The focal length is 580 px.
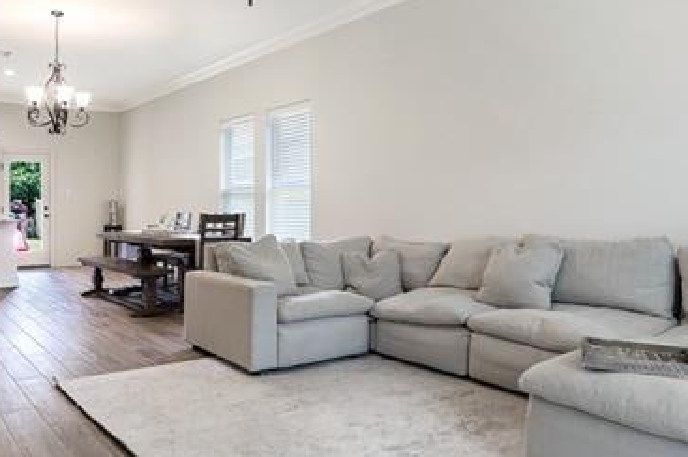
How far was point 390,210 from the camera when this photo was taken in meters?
5.29

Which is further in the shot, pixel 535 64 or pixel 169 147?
pixel 169 147

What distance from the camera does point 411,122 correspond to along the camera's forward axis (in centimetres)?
510

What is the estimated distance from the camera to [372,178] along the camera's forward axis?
17.9 ft

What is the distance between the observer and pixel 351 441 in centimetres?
282

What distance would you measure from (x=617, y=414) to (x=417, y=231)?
2903mm

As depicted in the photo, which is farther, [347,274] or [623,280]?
[347,274]

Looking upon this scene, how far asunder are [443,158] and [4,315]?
4.54 metres

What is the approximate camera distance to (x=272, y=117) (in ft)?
22.0

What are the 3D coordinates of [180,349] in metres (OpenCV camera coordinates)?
(-1.29, 0.94, 4.45)

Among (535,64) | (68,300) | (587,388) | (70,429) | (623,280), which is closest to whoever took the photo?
(587,388)

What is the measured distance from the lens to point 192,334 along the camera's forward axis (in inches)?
173

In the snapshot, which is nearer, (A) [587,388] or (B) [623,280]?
(A) [587,388]

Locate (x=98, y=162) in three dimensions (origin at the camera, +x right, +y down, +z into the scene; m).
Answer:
(-4.54, -1.23, 10.22)

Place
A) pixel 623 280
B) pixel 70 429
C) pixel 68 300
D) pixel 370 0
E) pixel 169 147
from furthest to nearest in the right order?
pixel 169 147
pixel 68 300
pixel 370 0
pixel 623 280
pixel 70 429

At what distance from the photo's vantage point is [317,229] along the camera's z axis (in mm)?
6094

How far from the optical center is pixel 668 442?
2201mm

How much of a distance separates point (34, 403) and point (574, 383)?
280 centimetres

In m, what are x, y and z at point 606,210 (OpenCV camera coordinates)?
(1.66, -0.12, 3.98)

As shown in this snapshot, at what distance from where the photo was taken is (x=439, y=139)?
16.0 ft

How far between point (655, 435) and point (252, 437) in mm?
1673

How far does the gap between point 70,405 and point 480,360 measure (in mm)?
2451

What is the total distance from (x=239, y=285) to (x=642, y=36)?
295 centimetres
